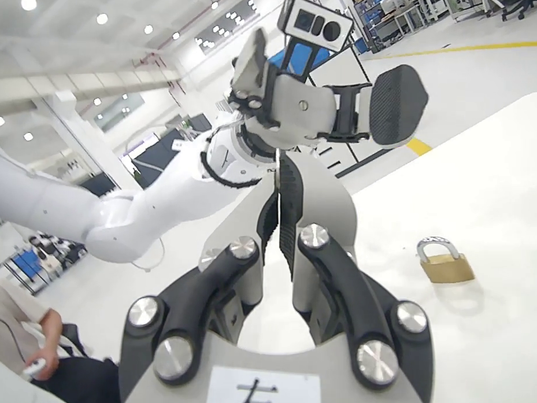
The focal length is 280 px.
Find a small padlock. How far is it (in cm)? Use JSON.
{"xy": [443, 268], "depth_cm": 28.7}
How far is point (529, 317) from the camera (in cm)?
21.9
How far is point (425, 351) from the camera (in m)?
0.062
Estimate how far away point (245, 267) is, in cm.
8.2
